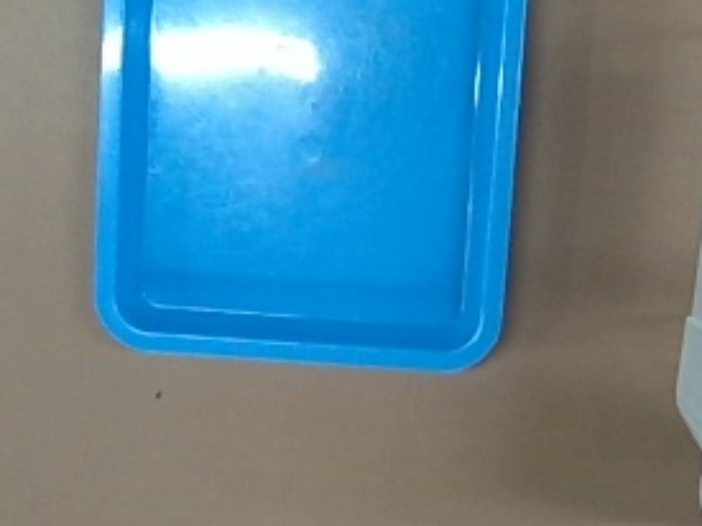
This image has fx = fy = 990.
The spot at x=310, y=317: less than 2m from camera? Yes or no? yes
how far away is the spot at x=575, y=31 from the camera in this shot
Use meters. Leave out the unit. 0.637
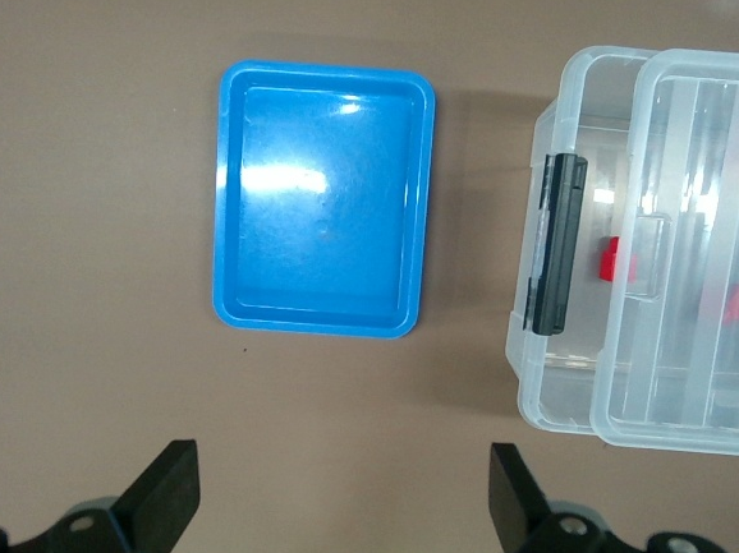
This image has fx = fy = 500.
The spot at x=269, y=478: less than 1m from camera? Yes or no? yes
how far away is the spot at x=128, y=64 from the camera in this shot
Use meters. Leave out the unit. 0.628
